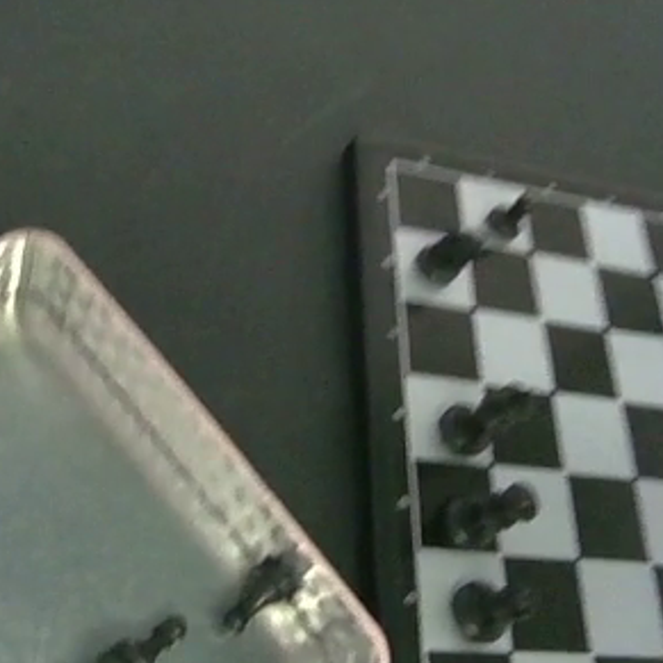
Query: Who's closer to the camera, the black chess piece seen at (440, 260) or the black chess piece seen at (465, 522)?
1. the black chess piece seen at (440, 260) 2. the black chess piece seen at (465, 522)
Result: 2
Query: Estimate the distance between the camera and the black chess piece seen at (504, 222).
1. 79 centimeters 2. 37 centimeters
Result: 2
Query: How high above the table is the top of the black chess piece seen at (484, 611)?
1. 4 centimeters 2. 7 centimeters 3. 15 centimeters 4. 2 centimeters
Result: 1
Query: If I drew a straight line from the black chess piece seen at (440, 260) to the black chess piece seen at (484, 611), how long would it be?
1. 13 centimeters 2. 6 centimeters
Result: 1
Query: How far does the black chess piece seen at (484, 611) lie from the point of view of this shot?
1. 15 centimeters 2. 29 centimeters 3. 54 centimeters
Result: 2
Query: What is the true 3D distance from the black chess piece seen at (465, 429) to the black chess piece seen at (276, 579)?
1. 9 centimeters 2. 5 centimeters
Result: 1
